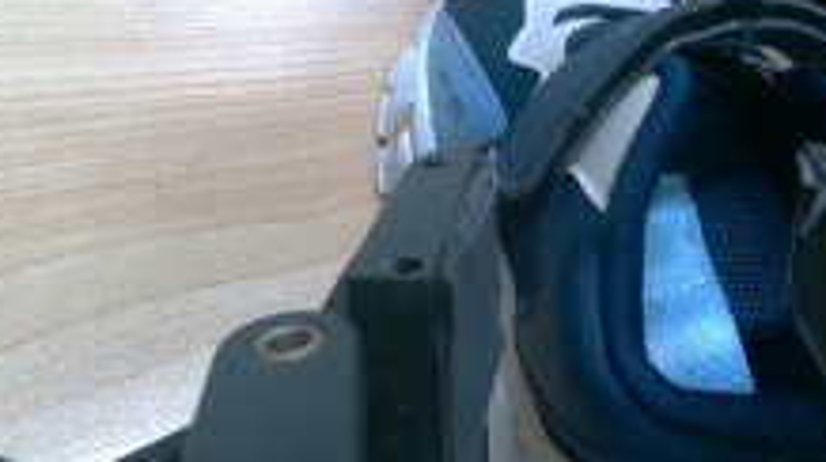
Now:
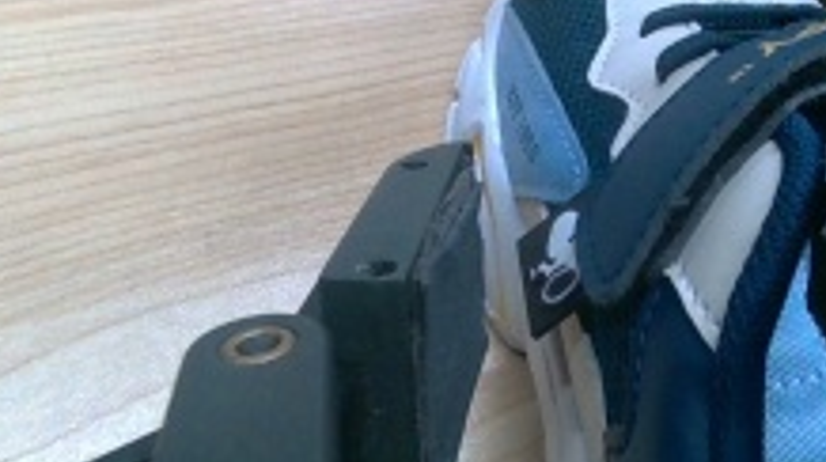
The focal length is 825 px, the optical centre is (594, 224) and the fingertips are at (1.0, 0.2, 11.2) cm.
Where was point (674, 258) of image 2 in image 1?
[576, 158]
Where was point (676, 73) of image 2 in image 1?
[581, 48]
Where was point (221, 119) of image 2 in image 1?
[175, 92]
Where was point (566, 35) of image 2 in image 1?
[491, 26]
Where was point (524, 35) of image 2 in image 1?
[455, 28]
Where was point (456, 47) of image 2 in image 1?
[389, 52]
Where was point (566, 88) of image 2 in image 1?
[489, 64]
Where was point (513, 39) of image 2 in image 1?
[445, 32]
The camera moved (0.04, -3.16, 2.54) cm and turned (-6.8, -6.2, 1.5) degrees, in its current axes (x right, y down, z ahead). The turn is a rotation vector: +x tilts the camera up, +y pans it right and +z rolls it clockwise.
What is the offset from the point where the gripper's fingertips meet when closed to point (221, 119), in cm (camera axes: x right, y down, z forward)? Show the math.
Match in image 1: (175, 92)
Lens distortion: small
Without the rotation = (175, 92) rotated by (6.8, 6.2, -1.5) degrees = (269, 8)
Parallax in y = 8 - 119 = -111 px
Pixels from centre = 8 - 224 = -216 px
Depth = (focal length · move down - pixels from centre · move ahead) / parallax = (825 · (-3.16) - (-216) · 2.54) / (-111) = (-2607 - (-548.64)) / (-111) = -2058.36 / (-111) = 18.5 cm
Right of the camera = (x - centre x) · depth / focal length = (221 - 594) · 18.5 / 825 = -8.4 cm
Down from the camera = (y - centre y) · depth / focal length = (119 - 224) · 18.5 / 825 = -2.4 cm
Offset = (right, down, depth) - fingertips = (-8.4, -2.4, 18.5) - (1.0, 0.2, 11.2) = (-9.4, -2.6, 7.3) cm
If I closed now, would that point be between the fingertips? no
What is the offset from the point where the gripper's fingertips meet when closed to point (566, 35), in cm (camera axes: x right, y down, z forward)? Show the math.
Match in image 1: (491, 26)
Lens distortion: small
Without the rotation = (491, 26) rotated by (6.8, 6.2, -1.5) degrees = (572, -77)
Parallax in y = -77 - 35 = -112 px
Pixels from centre = -77 - 224 = -301 px
Depth = (focal length · move down - pixels from centre · move ahead) / parallax = (825 · (-3.16) - (-301) · 2.54) / (-112) = (-2607 - (-764.54)) / (-112) = -1842.46 / (-112) = 16.5 cm
Right of the camera = (x - centre x) · depth / focal length = (566 - 594) · 16.5 / 825 = -0.6 cm
Down from the camera = (y - centre y) · depth / focal length = (35 - 224) · 16.5 / 825 = -3.8 cm
Offset = (right, down, depth) - fingertips = (-0.6, -3.8, 16.5) - (1.0, 0.2, 11.2) = (-1.6, -4.0, 5.3) cm
If I closed now, would that point be between the fingertips? no
